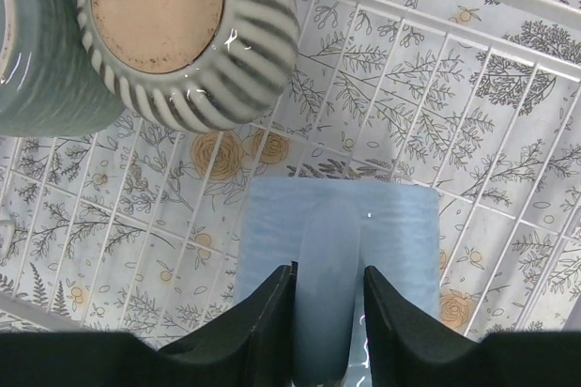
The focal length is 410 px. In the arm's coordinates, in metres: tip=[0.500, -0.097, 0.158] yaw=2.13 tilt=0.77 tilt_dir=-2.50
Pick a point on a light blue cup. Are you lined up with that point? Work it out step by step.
Light blue cup: at (340, 225)
Going straight down, the gripper lands at: (329, 269)
Gap right in the picture: about 0.006 m
Gap up in the picture: about 0.020 m
Picture right, in the arm's axes = (cos(yaw), sin(yaw)) = (cos(2.13), sin(2.13)) = (-0.531, 0.848)
Picture up, in the arm's axes = (-sin(yaw), cos(yaw)) = (-0.848, -0.531)
Move = gap right * picture right + gap up * picture up = 0.006 * (-0.531, 0.848) + 0.020 * (-0.848, -0.531) = (-0.020, -0.006) m
Target = tip + move = (0.500, -0.097) + (-0.020, -0.006) = (0.480, -0.103) m
Length of the move = sqrt((-0.020)^2 + (-0.006)^2) = 0.021 m
Lined up (within 0.02 m)? 0.021 >= 0.02, so no
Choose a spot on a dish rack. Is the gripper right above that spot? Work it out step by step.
Dish rack: at (30, 312)
Going straight down, the gripper lands at: (329, 269)
Gap right in the picture: about -0.236 m
Gap up in the picture: about -0.067 m
Picture right, in the arm's axes = (cos(yaw), sin(yaw)) = (cos(2.13), sin(2.13)) = (-0.531, 0.848)
Picture up, in the arm's axes = (-sin(yaw), cos(yaw)) = (-0.848, -0.531)
Move = gap right * picture right + gap up * picture up = -0.236 * (-0.531, 0.848) + (-0.067) * (-0.848, -0.531) = (0.182, -0.165) m
Target = tip + move = (0.500, -0.097) + (0.182, -0.165) = (0.682, -0.262) m
Length of the move = sqrt(0.182^2 + (-0.165)^2) = 0.246 m
Lined up (within 0.02 m)? 0.246 >= 0.02, so no
